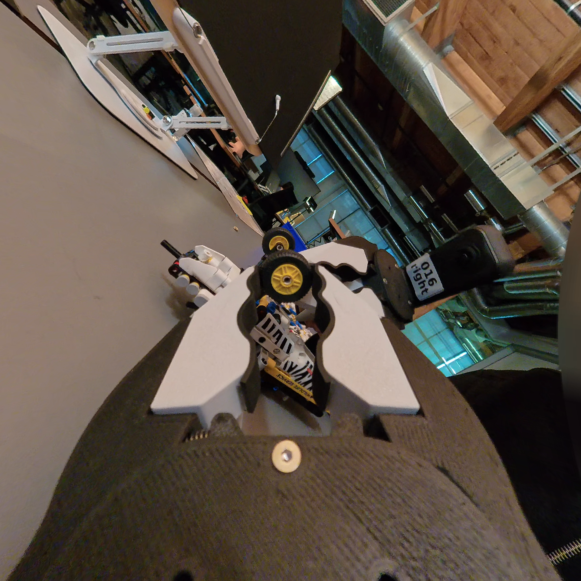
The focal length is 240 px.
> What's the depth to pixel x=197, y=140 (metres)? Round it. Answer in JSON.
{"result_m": 2.36}
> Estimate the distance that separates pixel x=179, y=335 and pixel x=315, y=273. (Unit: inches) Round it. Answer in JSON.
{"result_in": 3}
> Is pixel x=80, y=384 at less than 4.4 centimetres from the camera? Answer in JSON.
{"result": false}
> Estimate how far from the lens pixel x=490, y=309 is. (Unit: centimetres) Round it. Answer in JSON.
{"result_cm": 359}
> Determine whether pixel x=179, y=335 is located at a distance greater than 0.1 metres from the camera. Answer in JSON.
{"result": false}
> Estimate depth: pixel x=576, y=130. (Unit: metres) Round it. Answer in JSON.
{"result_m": 2.11}
